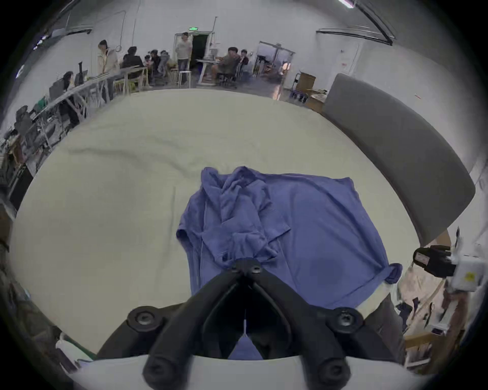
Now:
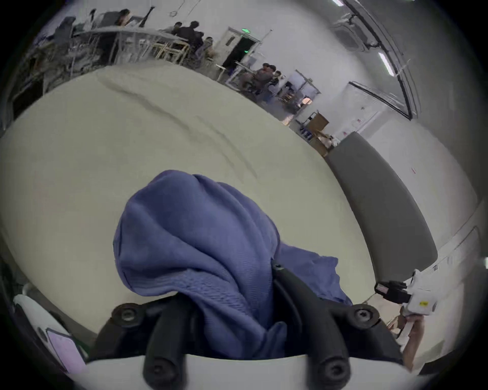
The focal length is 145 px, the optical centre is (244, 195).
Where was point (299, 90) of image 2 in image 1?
[274, 59]
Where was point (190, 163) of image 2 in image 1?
[146, 193]
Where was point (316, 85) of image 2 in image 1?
[287, 47]
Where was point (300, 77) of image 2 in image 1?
[268, 46]
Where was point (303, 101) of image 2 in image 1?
[283, 67]
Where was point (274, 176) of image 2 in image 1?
[256, 160]
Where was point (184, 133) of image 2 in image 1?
[138, 164]
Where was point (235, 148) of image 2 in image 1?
[199, 149]
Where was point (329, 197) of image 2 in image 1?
[340, 154]
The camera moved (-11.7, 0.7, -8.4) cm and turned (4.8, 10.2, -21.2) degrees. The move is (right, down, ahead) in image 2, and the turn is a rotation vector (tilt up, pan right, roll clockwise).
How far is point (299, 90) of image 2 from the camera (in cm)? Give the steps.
Match in image 1: (274, 59)
Lens distortion: too large to triangulate
Depth by eye ~ 535.7 cm
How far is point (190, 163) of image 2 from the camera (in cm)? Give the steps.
Match in image 1: (146, 193)
Lens distortion: too large to triangulate
Depth by eye ~ 31.3 cm
